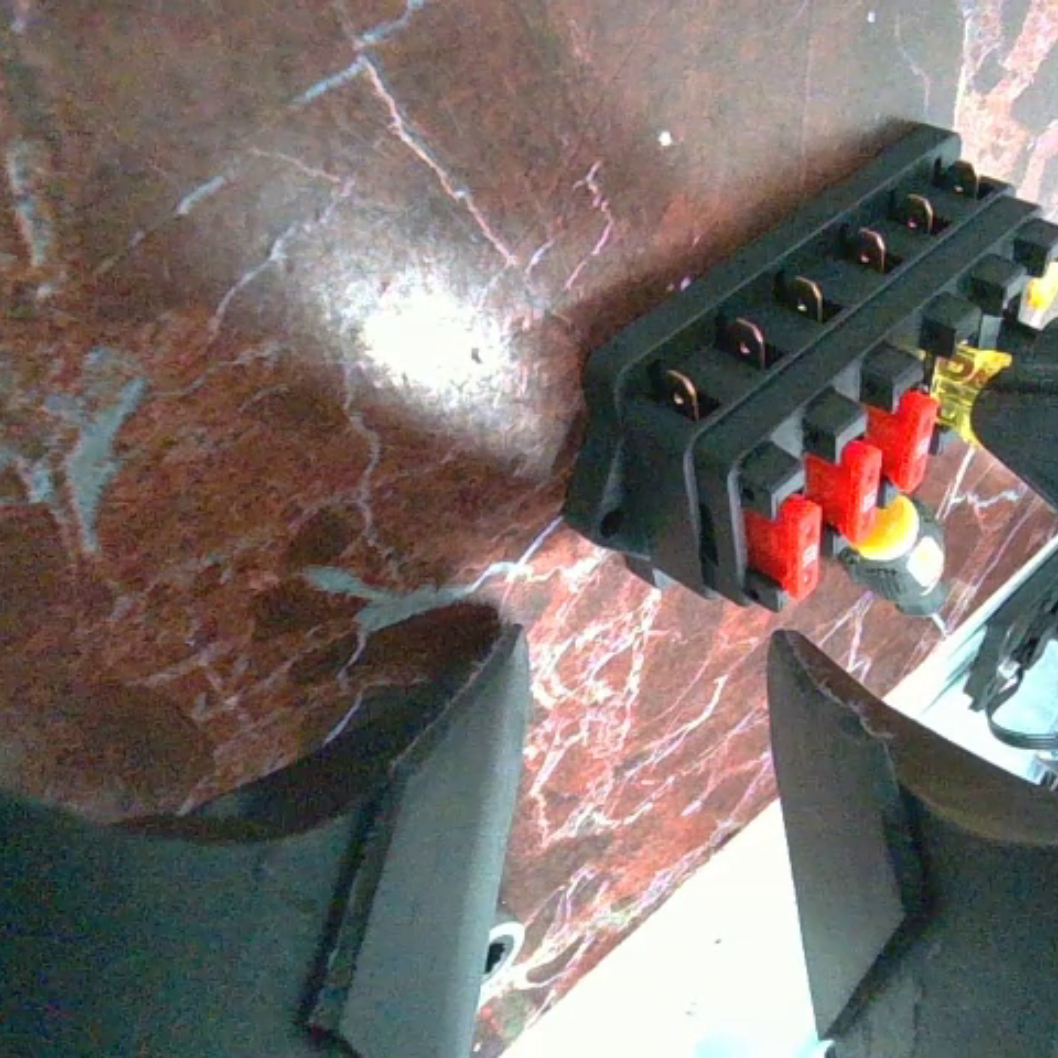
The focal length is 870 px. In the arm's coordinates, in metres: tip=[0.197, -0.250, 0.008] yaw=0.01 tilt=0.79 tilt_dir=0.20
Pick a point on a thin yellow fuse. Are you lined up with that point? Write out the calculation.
Thin yellow fuse: at (959, 375)
Where the gripper would land if lowered vertically: (568, 598)
Gap right in the picture ≈ 0.060 m
Gap up in the picture ≈ 0.035 m
Picture right, in the arm's axes = (cos(yaw), sin(yaw)) = (cos(0.01), sin(0.01)) = (1.000, 0.010)
Picture up, in the arm's axes = (-sin(yaw), cos(yaw)) = (-0.010, 1.000)
Move = gap right * picture right + gap up * picture up = 0.060 * (1.000, 0.010) + 0.035 * (-0.010, 1.000) = (0.060, 0.036) m
New position = tip + move = (0.197, -0.250) + (0.060, 0.036) = (0.257, -0.214) m
Length of the move = sqrt(0.060^2 + 0.036^2) = 0.070 m
Lined up (within 0.02 m)? 0.070 >= 0.02, so no
